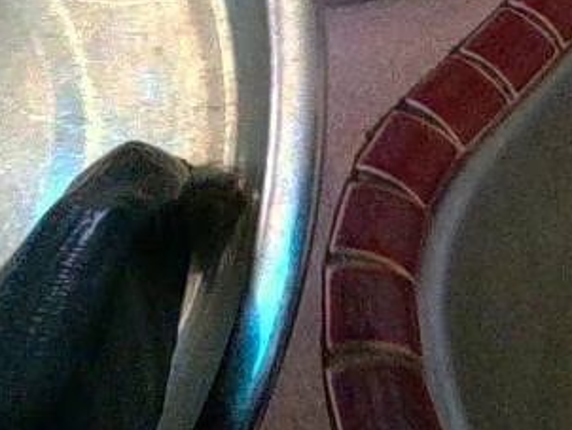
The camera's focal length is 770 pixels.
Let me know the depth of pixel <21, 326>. roughly 2.6 inches
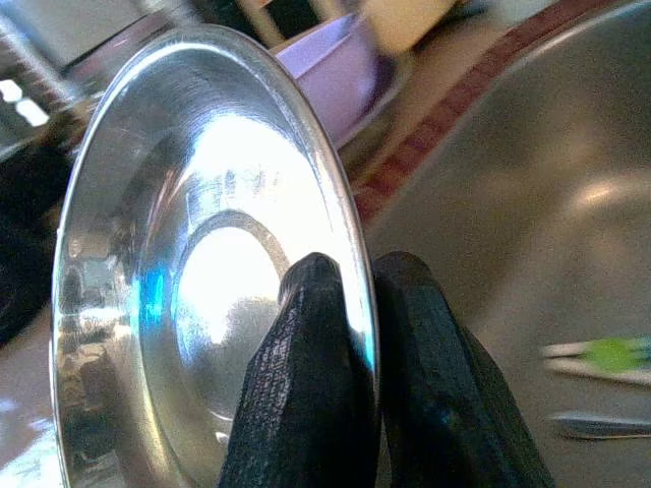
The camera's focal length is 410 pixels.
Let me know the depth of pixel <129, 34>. roughly 14.2 inches
